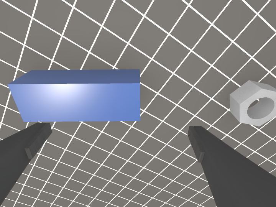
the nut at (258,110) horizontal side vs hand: right
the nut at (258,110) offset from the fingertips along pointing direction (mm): 74
